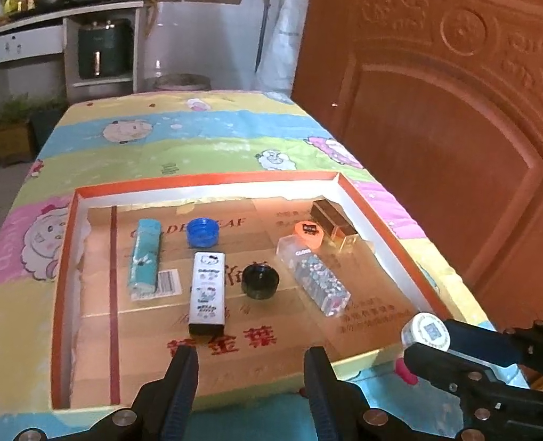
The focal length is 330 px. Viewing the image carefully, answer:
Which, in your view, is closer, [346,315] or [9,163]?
[346,315]

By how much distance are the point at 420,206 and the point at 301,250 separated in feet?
1.485

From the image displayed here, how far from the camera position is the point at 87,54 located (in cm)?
122.5

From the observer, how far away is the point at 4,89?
48.38 inches

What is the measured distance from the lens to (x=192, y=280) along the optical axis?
0.244 metres

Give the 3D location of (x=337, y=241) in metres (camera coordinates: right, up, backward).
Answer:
(0.066, -0.020, -0.328)

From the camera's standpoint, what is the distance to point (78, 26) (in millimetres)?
1125

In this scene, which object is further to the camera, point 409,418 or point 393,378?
point 393,378

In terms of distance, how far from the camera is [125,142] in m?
0.454

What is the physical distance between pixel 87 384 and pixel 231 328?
10.9 cm

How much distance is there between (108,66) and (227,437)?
159.9 centimetres

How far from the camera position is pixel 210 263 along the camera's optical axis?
0.261 m

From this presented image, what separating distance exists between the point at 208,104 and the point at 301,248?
45.0 cm

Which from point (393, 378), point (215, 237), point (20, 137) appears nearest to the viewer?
point (393, 378)

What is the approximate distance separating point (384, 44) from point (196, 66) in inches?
58.04

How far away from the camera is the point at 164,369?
0.608 feet

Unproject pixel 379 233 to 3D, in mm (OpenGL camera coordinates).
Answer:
(112, -11, -327)

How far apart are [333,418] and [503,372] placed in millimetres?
279

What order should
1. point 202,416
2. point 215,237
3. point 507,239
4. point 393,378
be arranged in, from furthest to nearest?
point 507,239
point 215,237
point 393,378
point 202,416

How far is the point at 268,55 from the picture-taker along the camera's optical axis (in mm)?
1341

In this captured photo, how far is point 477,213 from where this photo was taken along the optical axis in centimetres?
52.4

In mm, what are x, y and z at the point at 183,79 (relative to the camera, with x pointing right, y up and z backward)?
(-443, 751, -1570)

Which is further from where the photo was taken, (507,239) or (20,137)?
(20,137)
